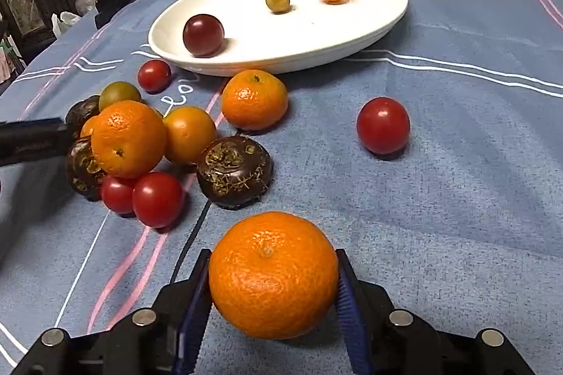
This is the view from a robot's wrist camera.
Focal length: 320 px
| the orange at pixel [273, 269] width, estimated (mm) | 41 |
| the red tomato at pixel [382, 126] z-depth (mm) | 159 |
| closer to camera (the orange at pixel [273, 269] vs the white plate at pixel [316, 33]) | orange |
